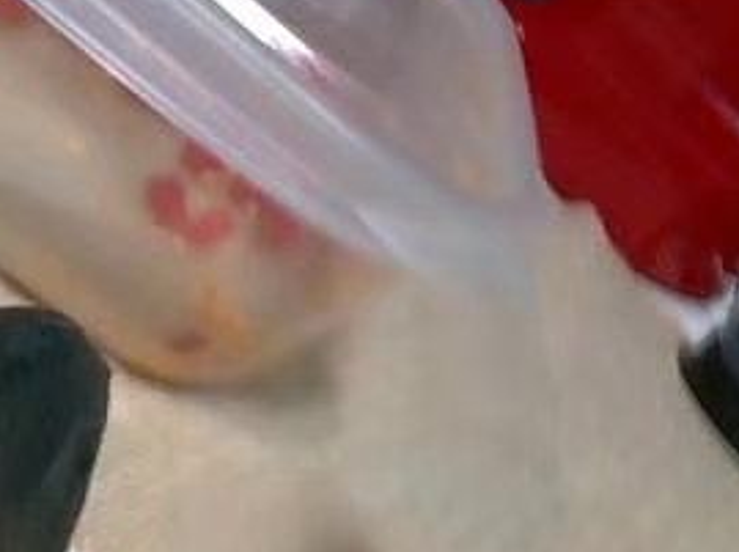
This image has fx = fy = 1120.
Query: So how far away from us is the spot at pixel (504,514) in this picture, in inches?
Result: 8.8 in.
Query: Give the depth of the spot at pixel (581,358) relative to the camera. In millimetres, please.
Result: 321 mm.
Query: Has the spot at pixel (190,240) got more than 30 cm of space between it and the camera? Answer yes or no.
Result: No.
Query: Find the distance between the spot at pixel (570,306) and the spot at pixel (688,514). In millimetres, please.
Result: 77 mm.
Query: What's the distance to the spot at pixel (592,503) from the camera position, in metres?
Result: 0.257 m.
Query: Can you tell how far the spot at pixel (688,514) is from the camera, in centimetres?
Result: 29.7 cm.
